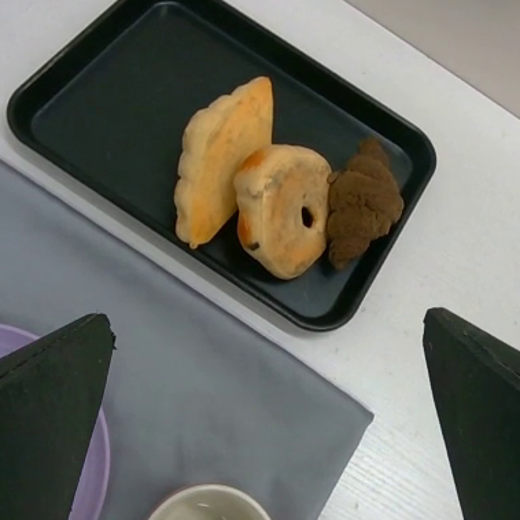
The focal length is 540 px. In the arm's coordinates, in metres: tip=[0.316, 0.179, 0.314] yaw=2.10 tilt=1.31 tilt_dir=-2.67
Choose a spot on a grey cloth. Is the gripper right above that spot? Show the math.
Grey cloth: pixel (207, 402)
Where the gripper would land: (192, 436)
Gap right in the picture ~ 0.010 m
Gap up in the picture ~ 0.024 m
Picture right, in the arm's axes = (cos(yaw), sin(yaw)) = (cos(2.10), sin(2.10)) = (-0.505, 0.863)
Picture up, in the arm's axes = (-sin(yaw), cos(yaw)) = (-0.863, -0.505)
Move = gap right * picture right + gap up * picture up = 0.010 * (-0.505, 0.863) + 0.024 * (-0.863, -0.505) = (-0.026, -0.003) m
New position = tip + move = (0.316, 0.179) + (-0.026, -0.003) = (0.290, 0.176) m
Distance to move = sqrt((-0.026)**2 + (-0.003)**2) = 0.026 m
Lined up (within 0.02 m)? 0.026 >= 0.02, so no
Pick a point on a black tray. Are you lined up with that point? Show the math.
Black tray: pixel (107, 107)
Where the gripper would land: (192, 436)
Gap right in the picture ~ -0.096 m
Gap up in the picture ~ 0.281 m
Picture right, in the arm's axes = (cos(yaw), sin(yaw)) = (cos(2.10), sin(2.10)) = (-0.505, 0.863)
Picture up, in the arm's axes = (-sin(yaw), cos(yaw)) = (-0.863, -0.505)
Move = gap right * picture right + gap up * picture up = -0.096 * (-0.505, 0.863) + 0.281 * (-0.863, -0.505) = (-0.194, -0.225) m
New position = tip + move = (0.316, 0.179) + (-0.194, -0.225) = (0.122, -0.046) m
Distance to move = sqrt((-0.194)**2 + (-0.225)**2) = 0.297 m
Lined up (within 0.02 m)? 0.297 >= 0.02, so no
